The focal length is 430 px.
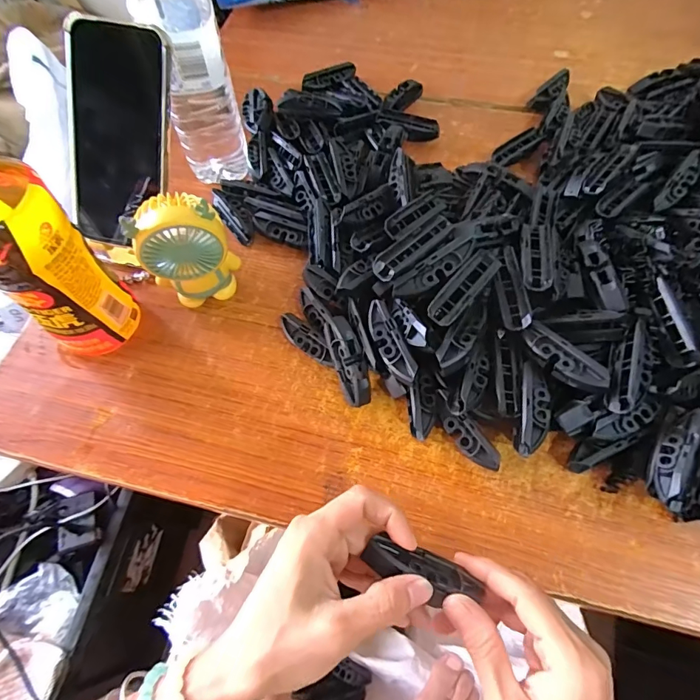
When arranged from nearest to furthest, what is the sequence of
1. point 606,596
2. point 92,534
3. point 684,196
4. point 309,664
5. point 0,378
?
point 309,664 → point 606,596 → point 0,378 → point 684,196 → point 92,534

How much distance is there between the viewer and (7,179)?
0.952 ft

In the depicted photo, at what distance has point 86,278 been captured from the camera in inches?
12.48

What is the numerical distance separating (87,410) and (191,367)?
88 mm

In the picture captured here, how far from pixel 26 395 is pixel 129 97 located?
10.12 inches

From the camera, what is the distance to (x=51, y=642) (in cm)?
52.4

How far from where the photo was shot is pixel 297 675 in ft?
0.67

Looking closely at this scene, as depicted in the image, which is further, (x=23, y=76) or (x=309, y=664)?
(x=23, y=76)

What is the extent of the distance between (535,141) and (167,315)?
427mm

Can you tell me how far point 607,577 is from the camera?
0.30m

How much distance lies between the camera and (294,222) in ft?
1.36

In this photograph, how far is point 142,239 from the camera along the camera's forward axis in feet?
1.01

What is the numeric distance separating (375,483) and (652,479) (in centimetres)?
18.7

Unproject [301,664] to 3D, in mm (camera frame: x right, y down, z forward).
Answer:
(-22, 146, 201)

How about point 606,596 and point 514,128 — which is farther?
point 514,128

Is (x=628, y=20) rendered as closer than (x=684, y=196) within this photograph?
No

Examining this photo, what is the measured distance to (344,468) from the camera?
32.9 cm

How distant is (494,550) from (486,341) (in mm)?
151

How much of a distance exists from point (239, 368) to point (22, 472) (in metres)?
0.50

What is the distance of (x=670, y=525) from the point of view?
30.8 centimetres

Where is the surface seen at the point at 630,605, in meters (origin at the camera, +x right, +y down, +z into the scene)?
(0.186, 0.169, 0.289)

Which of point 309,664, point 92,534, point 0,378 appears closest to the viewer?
point 309,664

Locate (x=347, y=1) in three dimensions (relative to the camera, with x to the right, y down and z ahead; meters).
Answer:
(-0.003, -0.516, 0.633)
